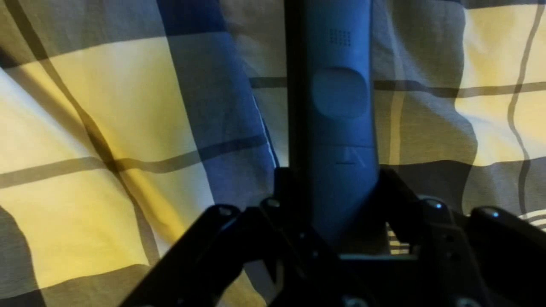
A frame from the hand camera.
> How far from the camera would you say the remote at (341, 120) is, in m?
0.148 m
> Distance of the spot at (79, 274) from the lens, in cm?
21.6 cm
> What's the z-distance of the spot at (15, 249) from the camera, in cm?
20.3 cm
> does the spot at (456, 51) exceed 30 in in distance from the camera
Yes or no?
no
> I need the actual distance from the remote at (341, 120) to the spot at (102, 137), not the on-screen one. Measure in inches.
6.4 in
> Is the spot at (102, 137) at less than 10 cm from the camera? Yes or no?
no
